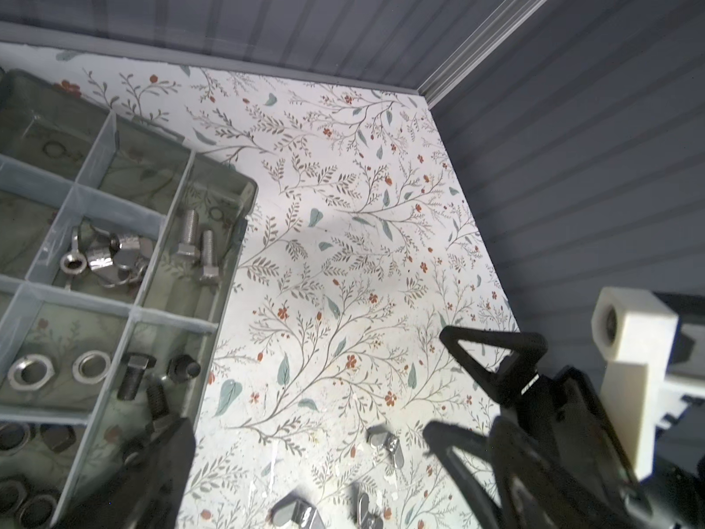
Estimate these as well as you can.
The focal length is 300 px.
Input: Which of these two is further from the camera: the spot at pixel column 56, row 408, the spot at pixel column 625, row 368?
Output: spot at pixel column 56, row 408
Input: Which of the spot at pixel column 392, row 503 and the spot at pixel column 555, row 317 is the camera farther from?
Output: spot at pixel column 555, row 317
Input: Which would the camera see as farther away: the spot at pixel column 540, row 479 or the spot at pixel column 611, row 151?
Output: spot at pixel column 611, row 151
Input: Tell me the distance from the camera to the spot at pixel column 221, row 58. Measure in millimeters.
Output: 401
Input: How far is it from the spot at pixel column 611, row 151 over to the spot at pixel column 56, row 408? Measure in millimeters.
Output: 750
